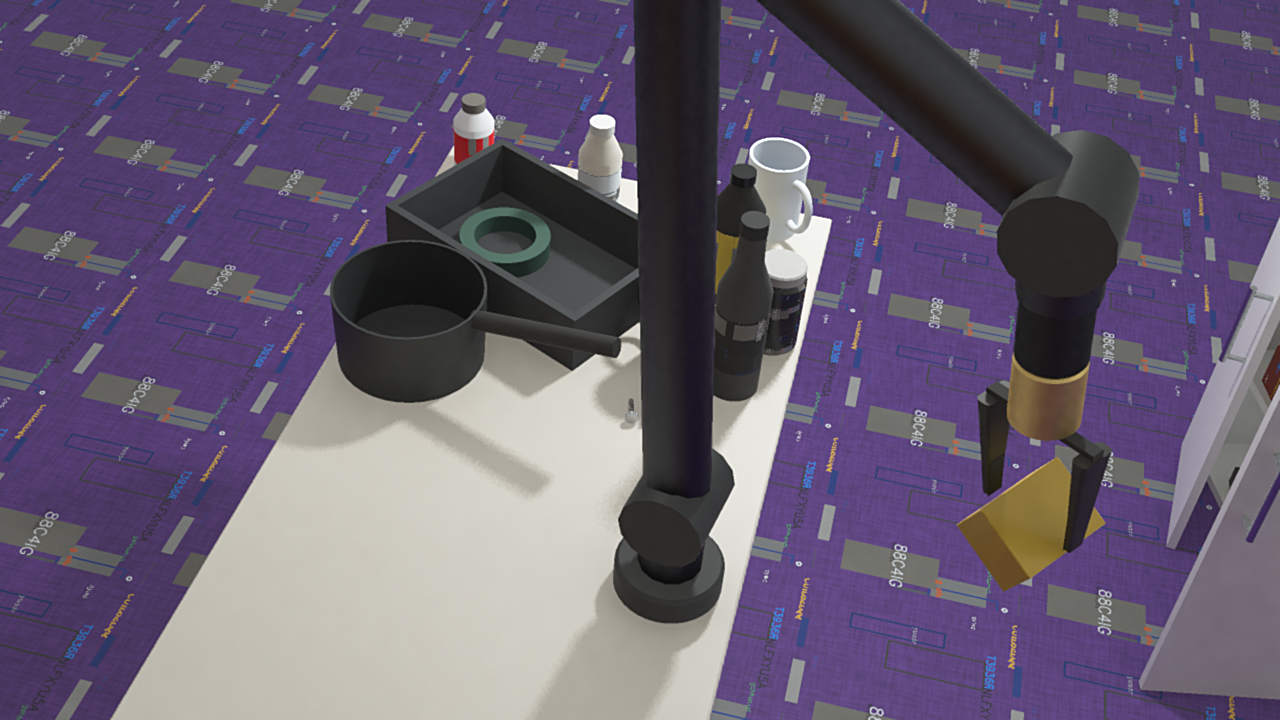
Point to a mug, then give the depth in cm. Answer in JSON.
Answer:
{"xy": [782, 185], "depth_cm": 188.2}

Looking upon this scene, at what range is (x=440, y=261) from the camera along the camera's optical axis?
1750 mm

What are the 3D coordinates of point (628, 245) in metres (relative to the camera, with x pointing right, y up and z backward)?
(-0.014, 0.139, -1.864)

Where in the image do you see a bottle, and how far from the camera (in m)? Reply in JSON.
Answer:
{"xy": [472, 127], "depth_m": 1.946}

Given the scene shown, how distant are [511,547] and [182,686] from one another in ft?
1.111

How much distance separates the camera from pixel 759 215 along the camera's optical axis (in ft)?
5.218

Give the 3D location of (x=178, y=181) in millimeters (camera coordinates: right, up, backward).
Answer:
(-901, 349, -3001)

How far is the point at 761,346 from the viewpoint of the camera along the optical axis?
167.8 cm

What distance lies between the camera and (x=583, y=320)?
170.0 cm

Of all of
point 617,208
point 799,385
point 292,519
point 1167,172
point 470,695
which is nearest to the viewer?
point 470,695

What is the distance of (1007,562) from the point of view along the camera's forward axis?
1.251 metres

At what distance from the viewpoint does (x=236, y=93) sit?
3.243m

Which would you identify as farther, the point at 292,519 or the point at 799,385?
the point at 799,385

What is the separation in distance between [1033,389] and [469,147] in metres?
1.002

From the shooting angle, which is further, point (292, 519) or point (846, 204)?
point (846, 204)

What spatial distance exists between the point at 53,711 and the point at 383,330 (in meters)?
0.795

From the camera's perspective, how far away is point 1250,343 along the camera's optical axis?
223.0 centimetres

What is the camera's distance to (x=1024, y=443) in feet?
8.584

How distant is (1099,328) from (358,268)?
1.631 meters
